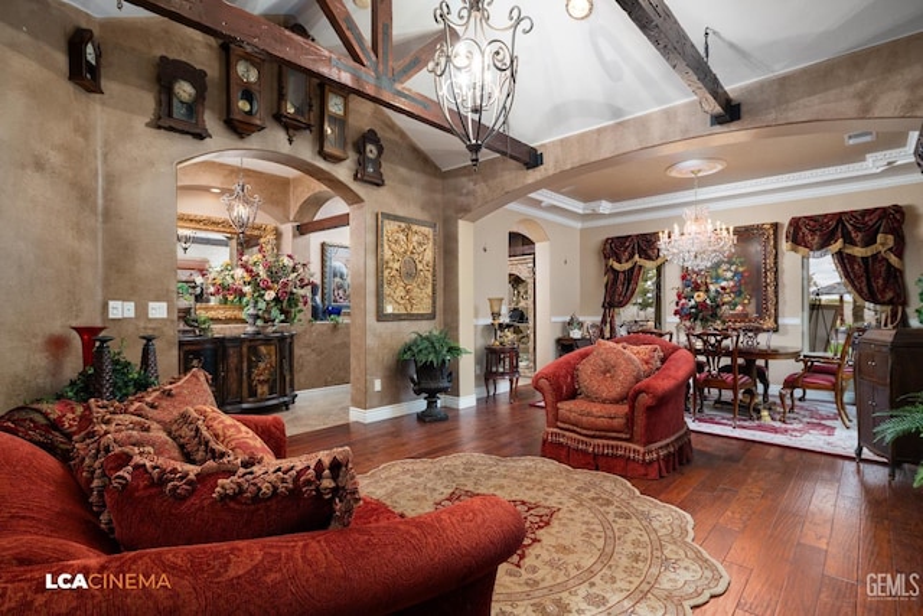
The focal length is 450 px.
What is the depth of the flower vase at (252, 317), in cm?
501.2
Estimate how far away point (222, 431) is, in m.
1.259
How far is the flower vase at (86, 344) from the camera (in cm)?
265.8
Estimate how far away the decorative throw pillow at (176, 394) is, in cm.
160.9
